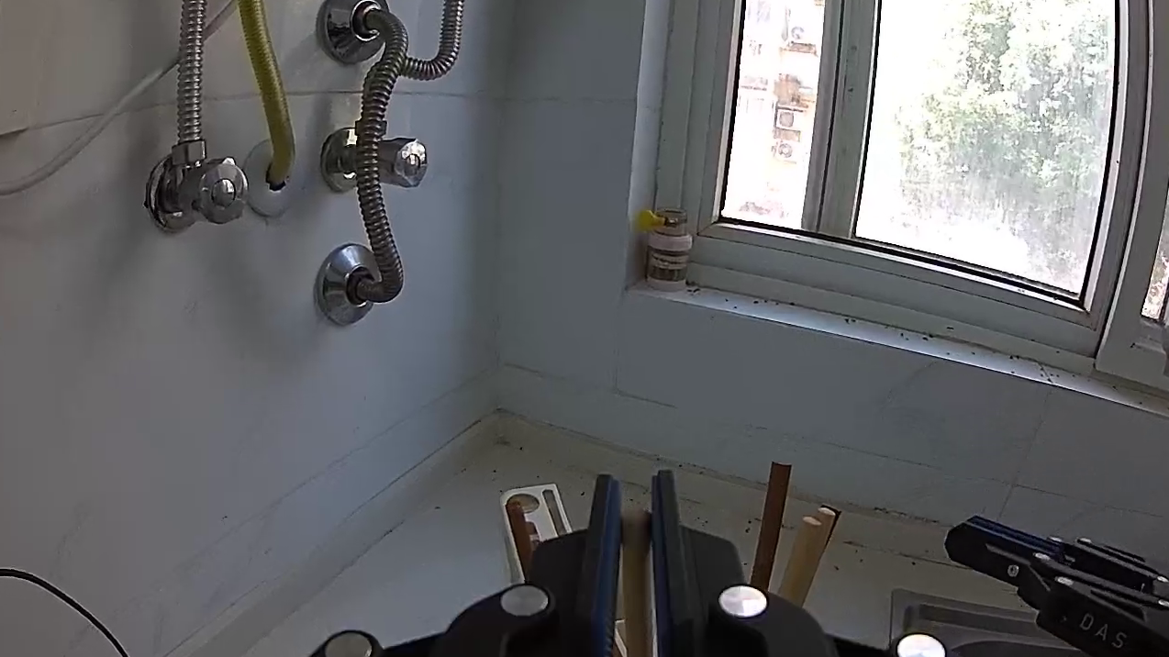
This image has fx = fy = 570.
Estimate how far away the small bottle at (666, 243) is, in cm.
57.7
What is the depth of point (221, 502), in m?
0.317
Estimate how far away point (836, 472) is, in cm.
54.3
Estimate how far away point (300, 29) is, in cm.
28.4
